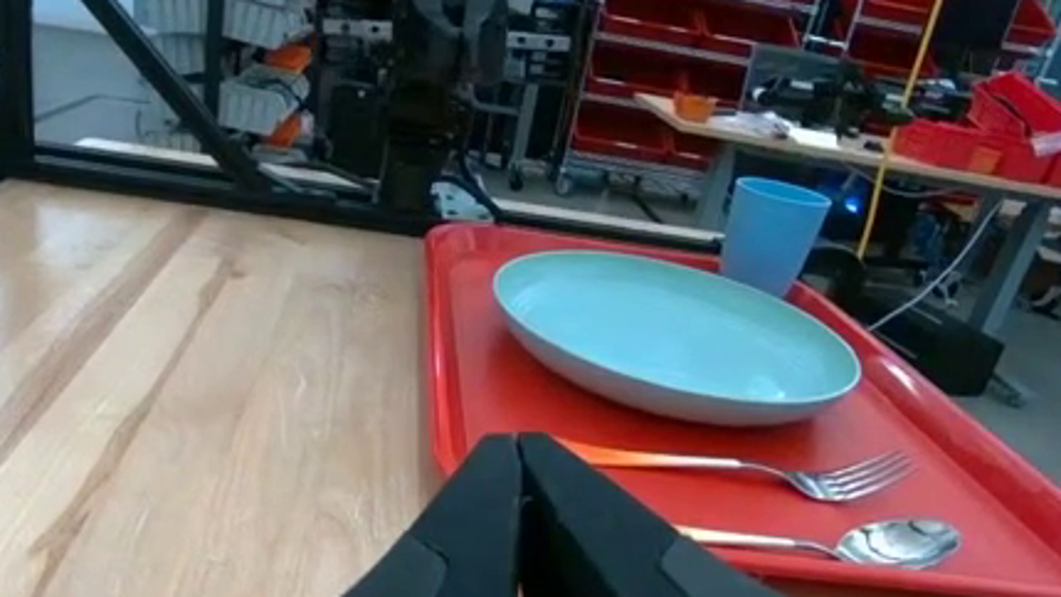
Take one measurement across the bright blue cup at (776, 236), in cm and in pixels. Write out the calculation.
Physical size ≈ 7.0 cm
Edges: (727, 217), (809, 249)
Size in the image = √((809 - 727)² + (249 - 217)²) = 88 px
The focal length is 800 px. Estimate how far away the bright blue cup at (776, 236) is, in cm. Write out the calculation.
Depth = focal length · physical size / size in the image = 800 · 7.0 / 88 = 63.6 cm
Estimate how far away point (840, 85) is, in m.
2.58
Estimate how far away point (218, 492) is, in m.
0.35
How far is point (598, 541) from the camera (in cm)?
7.2
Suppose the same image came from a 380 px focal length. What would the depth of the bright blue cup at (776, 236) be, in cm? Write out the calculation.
Depth = focal length · physical size / size in the image = 380 · 7.0 / 88 = 30.2 cm
